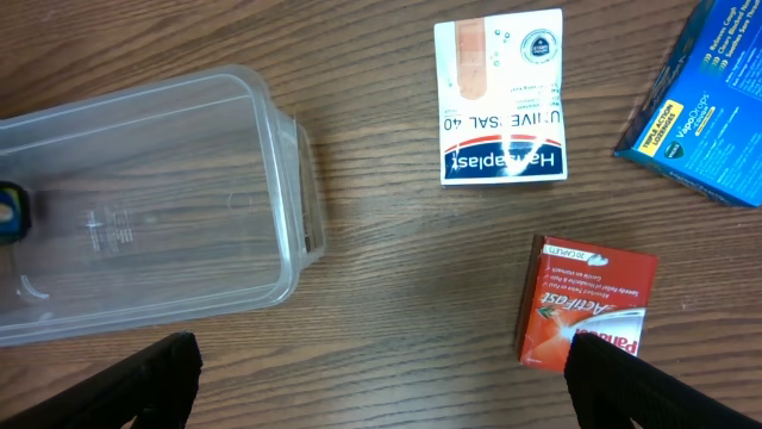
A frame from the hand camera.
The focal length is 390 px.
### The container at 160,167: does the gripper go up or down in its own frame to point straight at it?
In the tool frame, the vertical direction toward the container at 160,167 is down.

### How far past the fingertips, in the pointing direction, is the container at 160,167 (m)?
0.24 m more.

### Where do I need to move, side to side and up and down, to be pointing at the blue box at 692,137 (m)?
0.19 m to the right and 0.02 m up, then it's aligned.

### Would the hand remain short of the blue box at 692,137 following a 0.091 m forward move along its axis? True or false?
true

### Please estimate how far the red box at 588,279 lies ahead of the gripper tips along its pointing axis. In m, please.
0.14 m ahead.

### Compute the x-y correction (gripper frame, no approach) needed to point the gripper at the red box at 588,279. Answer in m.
The in-plane displacement from the gripper axis to the red box at 588,279 amounts to 0.13 m to the right and 0.07 m down.

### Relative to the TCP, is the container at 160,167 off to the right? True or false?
false

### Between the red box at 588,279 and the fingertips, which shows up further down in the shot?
The fingertips are further down in the shot.

